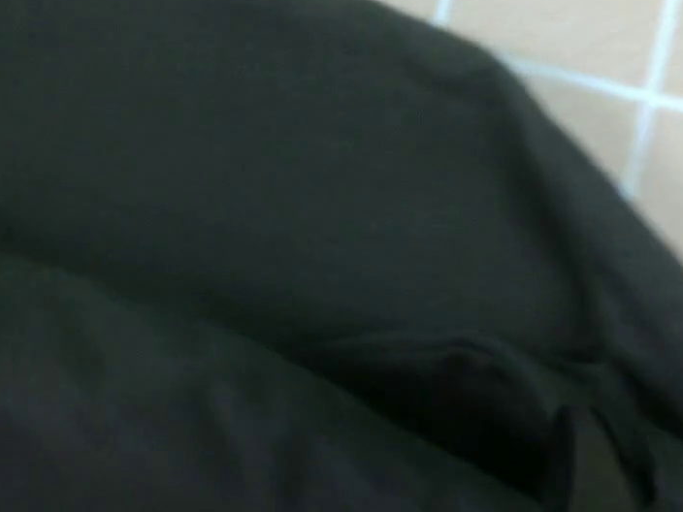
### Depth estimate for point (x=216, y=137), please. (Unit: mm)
170 mm

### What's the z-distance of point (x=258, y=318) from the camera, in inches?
6.5 in

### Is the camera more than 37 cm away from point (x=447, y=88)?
No

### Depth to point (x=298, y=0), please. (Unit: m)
0.170 m

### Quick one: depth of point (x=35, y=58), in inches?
6.9 in

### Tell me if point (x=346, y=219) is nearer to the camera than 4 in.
No

